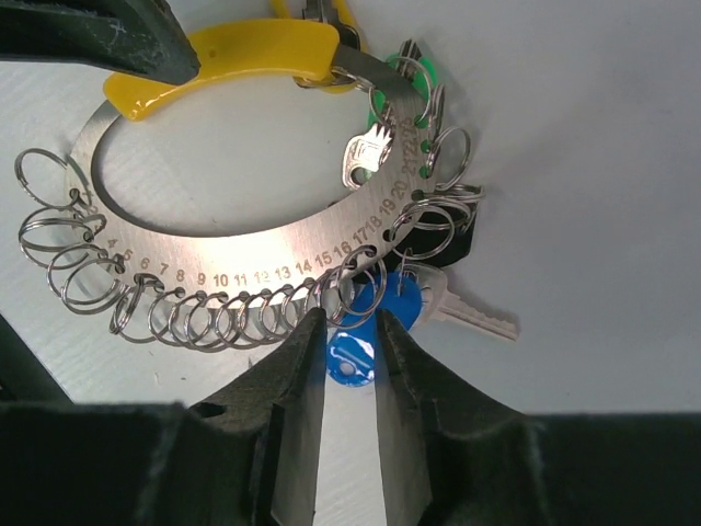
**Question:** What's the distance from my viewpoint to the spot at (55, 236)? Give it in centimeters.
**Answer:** Depth: 17.4 cm.

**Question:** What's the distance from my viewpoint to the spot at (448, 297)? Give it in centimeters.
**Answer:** Depth: 17.2 cm.

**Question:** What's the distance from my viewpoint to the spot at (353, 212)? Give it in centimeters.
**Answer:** Depth: 16.2 cm.

